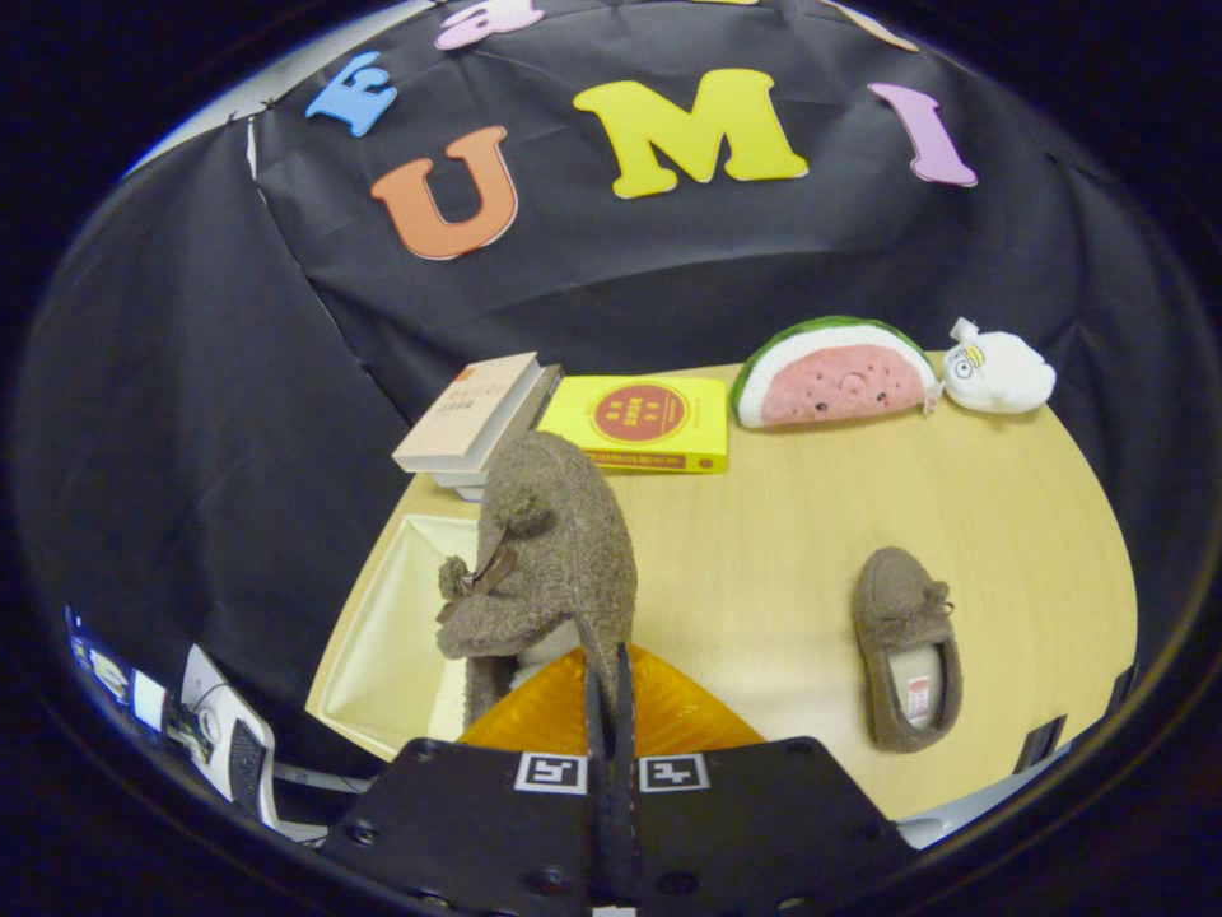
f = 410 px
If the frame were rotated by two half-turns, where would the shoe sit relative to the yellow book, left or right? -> Right.
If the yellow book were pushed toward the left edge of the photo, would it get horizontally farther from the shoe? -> Yes.
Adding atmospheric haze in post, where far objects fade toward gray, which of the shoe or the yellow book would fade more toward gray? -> The yellow book.
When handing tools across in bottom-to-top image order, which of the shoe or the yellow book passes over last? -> The yellow book.
